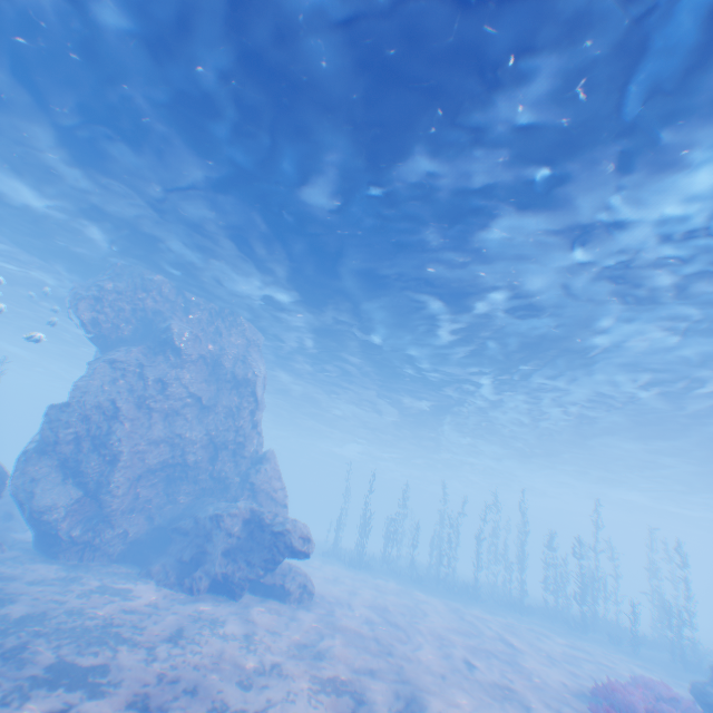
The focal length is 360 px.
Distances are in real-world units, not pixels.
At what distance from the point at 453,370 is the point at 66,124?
19.9 metres

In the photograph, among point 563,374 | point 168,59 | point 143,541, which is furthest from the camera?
point 563,374

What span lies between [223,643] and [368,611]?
8.56 meters

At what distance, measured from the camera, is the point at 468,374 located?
21594 mm

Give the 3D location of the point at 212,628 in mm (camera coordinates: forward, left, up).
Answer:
(10016, 4053, -7653)

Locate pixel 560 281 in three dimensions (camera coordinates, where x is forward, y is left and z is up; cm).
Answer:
(1273, -730, 268)

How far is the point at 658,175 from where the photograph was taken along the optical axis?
8.73m

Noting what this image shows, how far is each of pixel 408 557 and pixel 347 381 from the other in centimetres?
2473

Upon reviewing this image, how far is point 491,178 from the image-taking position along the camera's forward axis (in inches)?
384

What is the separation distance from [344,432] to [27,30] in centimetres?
4140

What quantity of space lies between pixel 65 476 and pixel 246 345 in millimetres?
10212

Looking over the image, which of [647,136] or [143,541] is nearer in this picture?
[647,136]

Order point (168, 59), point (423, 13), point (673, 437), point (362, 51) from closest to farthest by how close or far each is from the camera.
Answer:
point (423, 13) → point (362, 51) → point (168, 59) → point (673, 437)

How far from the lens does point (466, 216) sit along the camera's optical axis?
1107 centimetres

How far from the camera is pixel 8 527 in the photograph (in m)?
15.3

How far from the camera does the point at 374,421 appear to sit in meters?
37.0

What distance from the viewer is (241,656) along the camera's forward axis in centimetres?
878

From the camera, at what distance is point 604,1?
20.6ft

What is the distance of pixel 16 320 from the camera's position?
31594 mm

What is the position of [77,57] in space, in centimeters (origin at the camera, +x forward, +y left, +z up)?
(916, 717, 768)

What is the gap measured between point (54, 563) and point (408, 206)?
55.7 feet

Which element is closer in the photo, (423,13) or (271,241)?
(423,13)

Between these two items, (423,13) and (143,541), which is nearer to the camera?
(423,13)
